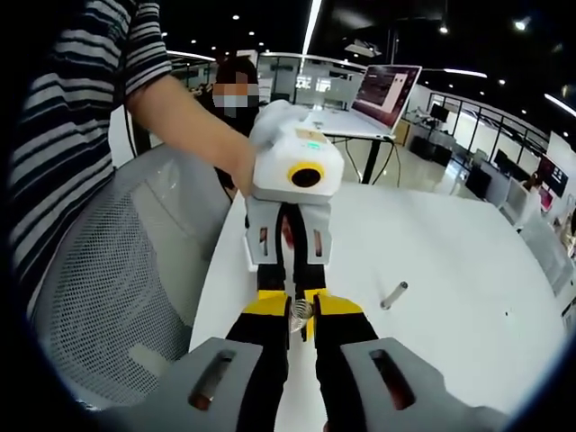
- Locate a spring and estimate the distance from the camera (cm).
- <301, 310>, 11.5 cm
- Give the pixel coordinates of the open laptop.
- <386, 94>
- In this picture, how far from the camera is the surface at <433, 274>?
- Approx. 27.6 cm.
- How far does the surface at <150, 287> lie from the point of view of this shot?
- Approx. 18.0 cm.
